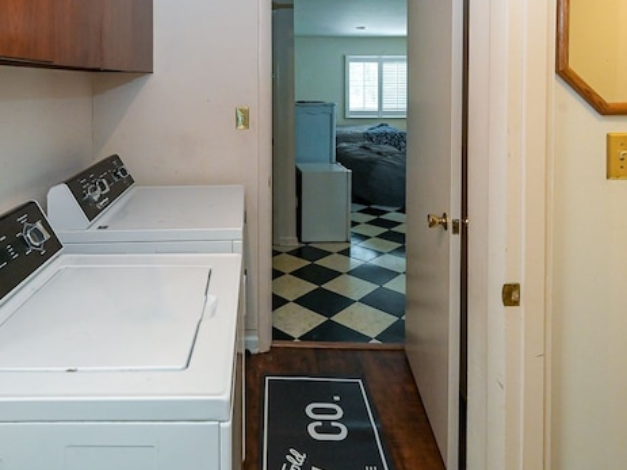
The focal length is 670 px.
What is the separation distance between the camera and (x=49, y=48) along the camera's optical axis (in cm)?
152

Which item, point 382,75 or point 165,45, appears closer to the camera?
point 165,45

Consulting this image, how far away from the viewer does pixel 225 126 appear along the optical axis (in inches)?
120

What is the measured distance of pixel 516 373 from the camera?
1.39 m

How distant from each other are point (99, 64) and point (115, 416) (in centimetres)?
134

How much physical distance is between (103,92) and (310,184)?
261 cm

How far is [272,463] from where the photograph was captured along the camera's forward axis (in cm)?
223

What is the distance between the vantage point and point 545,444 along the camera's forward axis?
1.40m

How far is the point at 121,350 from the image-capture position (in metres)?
1.13

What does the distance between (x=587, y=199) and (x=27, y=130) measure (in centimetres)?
160

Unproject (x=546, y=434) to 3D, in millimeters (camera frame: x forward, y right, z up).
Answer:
(1405, 483, -414)

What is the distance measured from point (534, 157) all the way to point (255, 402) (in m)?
1.71

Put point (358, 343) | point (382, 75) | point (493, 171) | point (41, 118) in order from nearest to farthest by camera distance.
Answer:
point (493, 171)
point (41, 118)
point (358, 343)
point (382, 75)

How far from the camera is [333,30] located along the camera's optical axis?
353 inches

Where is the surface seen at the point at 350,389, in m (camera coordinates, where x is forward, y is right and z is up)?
(2.84, 0.15, -0.66)

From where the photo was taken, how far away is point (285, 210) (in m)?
5.25

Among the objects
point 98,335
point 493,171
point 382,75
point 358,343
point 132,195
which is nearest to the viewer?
point 98,335

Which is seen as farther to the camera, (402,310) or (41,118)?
(402,310)

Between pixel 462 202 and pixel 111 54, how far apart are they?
4.00ft

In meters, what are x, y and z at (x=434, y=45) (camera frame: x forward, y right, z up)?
(2.30, 0.41, 0.64)

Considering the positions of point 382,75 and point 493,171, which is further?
point 382,75

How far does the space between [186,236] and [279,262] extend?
2885 mm

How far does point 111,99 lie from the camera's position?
9.85 feet
